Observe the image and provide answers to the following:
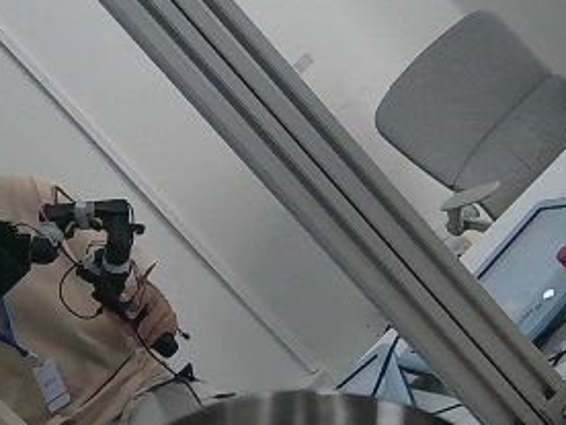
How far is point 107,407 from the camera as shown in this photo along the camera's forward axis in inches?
66.19

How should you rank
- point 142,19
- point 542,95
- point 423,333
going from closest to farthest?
point 142,19, point 423,333, point 542,95

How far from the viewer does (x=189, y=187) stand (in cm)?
263.1

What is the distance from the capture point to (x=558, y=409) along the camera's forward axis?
2.195 ft

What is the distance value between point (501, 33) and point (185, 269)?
1018 mm

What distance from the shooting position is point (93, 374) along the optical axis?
1714 millimetres

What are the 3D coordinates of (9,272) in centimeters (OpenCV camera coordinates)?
(-34.8, 7.5, 119.4)

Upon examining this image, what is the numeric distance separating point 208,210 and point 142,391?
3.331ft

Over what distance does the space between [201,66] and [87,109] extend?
2.00 metres

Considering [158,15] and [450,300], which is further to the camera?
[450,300]

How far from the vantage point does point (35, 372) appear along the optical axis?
5.526ft

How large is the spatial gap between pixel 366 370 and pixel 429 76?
3.996 feet

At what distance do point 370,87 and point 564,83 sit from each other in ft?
1.95

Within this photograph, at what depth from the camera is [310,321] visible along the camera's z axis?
8.936 ft

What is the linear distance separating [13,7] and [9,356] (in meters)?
1.14

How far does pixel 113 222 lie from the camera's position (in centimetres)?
127.8

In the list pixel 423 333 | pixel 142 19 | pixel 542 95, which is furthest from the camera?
pixel 542 95

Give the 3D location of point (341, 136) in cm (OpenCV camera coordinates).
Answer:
(3.8, -5.0, 63.8)

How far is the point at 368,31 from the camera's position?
9.205ft

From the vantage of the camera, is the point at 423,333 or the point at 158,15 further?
the point at 423,333

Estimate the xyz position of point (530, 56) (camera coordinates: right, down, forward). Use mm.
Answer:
(606, -380, 2424)

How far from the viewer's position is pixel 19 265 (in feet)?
3.95
